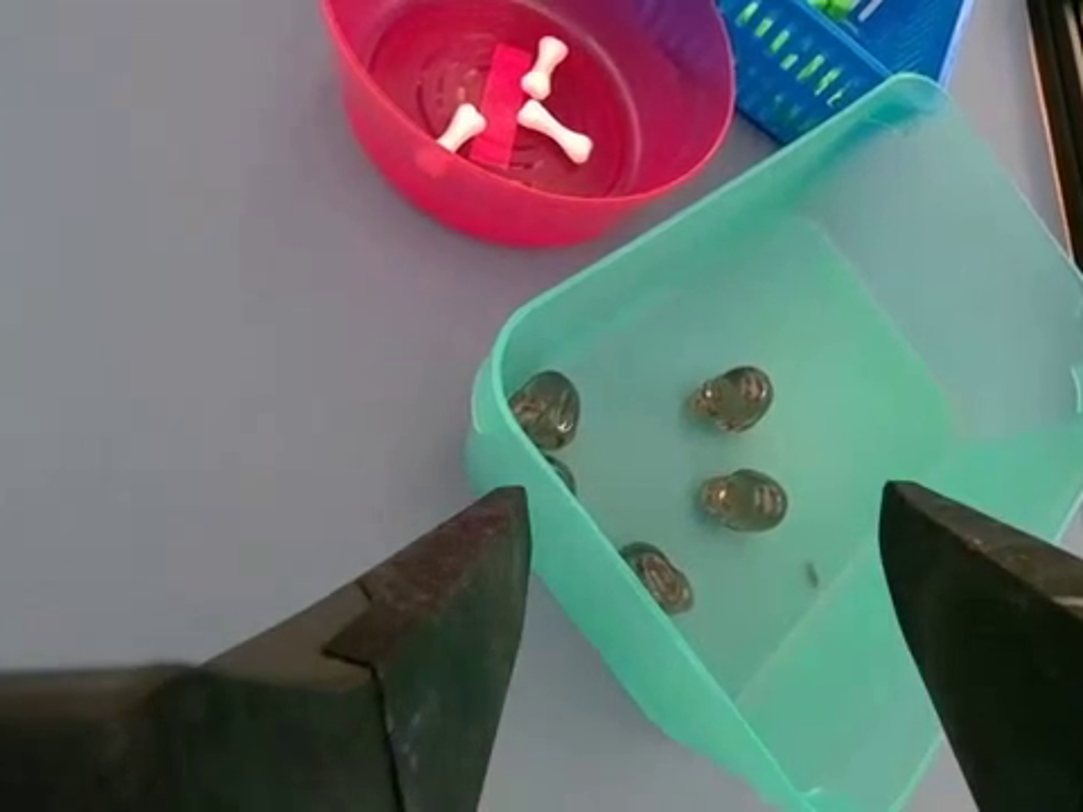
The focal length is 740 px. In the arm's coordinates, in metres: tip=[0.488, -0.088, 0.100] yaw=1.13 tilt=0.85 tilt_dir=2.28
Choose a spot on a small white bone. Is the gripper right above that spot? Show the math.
Small white bone: at (533, 116)
Going straight down, the gripper lands at: (615, 568)
Gap right in the image ≈ -0.010 m
Gap up in the image ≈ 0.147 m
Image right, in the arm's axes = (cos(yaw), sin(yaw)) = (cos(1.13), sin(1.13)) = (0.427, 0.904)
Image up, in the arm's axes = (-sin(yaw), cos(yaw)) = (-0.904, 0.427)
Move = gap right · image right + gap up · image up = -0.010 · (0.427, 0.904) + 0.147 · (-0.904, 0.427) = (-0.137, 0.054) m
Target = tip + move = (0.488, -0.088) + (-0.137, 0.054) = (0.351, -0.034) m
Distance to move = √((-0.137)² + 0.054²) = 0.147 m
Lined up (within 0.02 m)? 0.147 ≥ 0.02, so no
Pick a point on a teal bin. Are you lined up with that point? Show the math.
Teal bin: at (869, 274)
Going straight down, the gripper lands at: (615, 568)
Gap right in the image ≈ 0.126 m
Gap up in the image ≈ 0.129 m
Image right, in the arm's axes = (cos(yaw), sin(yaw)) = (cos(1.13), sin(1.13)) = (0.427, 0.904)
Image up, in the arm's axes = (-sin(yaw), cos(yaw)) = (-0.904, 0.427)
Move = gap right · image right + gap up · image up = 0.126 · (0.427, 0.904) + 0.129 · (-0.904, 0.427) = (-0.063, 0.169) m
Target = tip + move = (0.488, -0.088) + (-0.063, 0.169) = (0.425, 0.081) m
Distance to move = √((-0.063)² + 0.169²) = 0.180 m
Lined up (within 0.02 m)? 0.180 ≥ 0.02, so no
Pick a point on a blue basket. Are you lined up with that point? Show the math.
Blue basket: at (813, 59)
Going straight down, the gripper lands at: (615, 568)
Gap right in the image ≈ 0.074 m
Gap up in the image ≈ 0.174 m
Image right, in the arm's axes = (cos(yaw), sin(yaw)) = (cos(1.13), sin(1.13)) = (0.427, 0.904)
Image up, in the arm's axes = (-sin(yaw), cos(yaw)) = (-0.904, 0.427)
Move = gap right · image right + gap up · image up = 0.074 · (0.427, 0.904) + 0.174 · (-0.904, 0.427) = (-0.126, 0.141) m
Target = tip + move = (0.488, -0.088) + (-0.126, 0.141) = (0.362, 0.053) m
Distance to move = √((-0.126)² + 0.141²) = 0.189 m
Lined up (within 0.02 m)? 0.189 ≥ 0.02, so no
